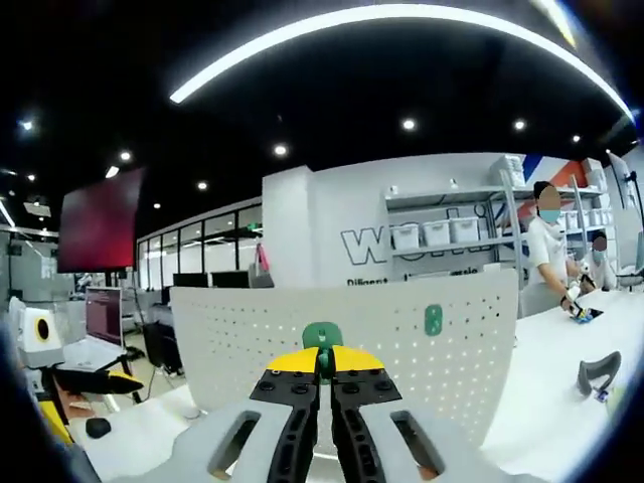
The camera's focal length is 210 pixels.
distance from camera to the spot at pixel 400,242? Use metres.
2.05 metres
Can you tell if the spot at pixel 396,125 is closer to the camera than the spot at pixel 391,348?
no
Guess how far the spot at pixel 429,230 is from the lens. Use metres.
1.94 metres
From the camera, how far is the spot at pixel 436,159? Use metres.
2.50 metres
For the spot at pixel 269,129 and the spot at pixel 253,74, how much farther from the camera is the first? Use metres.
0.93 metres
